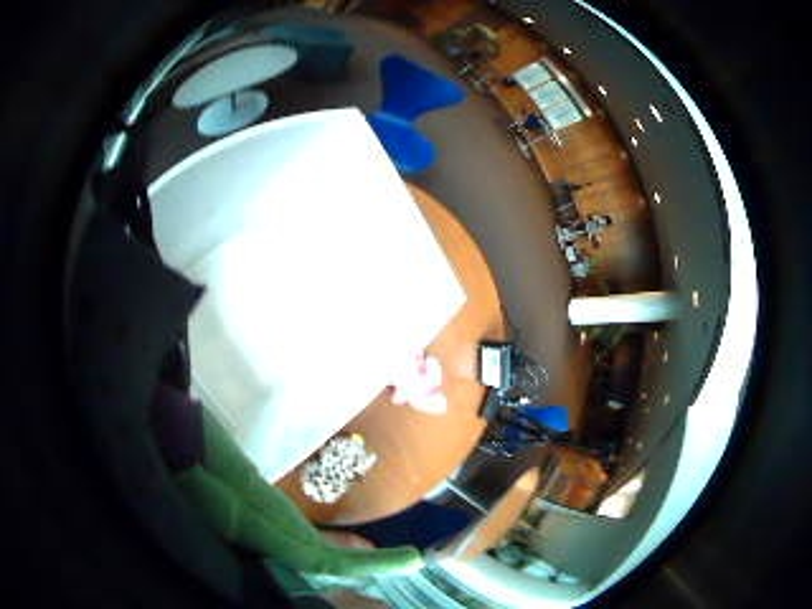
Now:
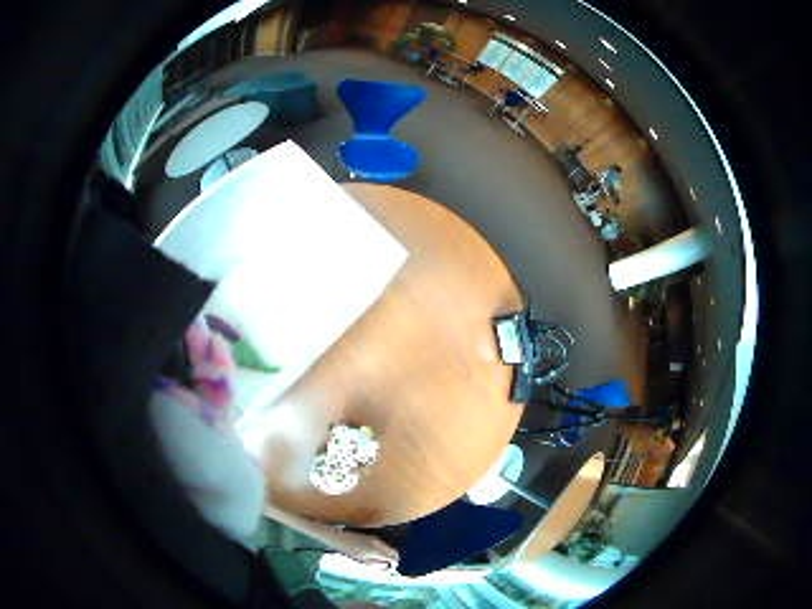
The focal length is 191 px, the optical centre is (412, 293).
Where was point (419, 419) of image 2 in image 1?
[402, 427]
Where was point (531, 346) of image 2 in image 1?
[510, 375]
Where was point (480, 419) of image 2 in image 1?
[452, 430]
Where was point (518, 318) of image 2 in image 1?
[505, 349]
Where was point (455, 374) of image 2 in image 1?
[439, 388]
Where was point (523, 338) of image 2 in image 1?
[505, 367]
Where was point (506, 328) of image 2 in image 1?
[491, 354]
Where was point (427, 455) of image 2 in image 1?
[403, 459]
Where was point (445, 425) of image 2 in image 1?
[423, 433]
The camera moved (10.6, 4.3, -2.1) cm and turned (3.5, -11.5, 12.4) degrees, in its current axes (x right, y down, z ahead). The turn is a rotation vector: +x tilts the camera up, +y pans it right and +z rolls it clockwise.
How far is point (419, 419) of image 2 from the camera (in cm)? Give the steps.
Same point in image 1: (402, 427)
Lens distortion: too large to triangulate
Depth by eye ≈ 38.0 cm
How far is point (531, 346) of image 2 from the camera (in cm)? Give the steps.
Same point in image 1: (510, 375)
Lens distortion: too large to triangulate
Depth by eye ≈ 40.0 cm
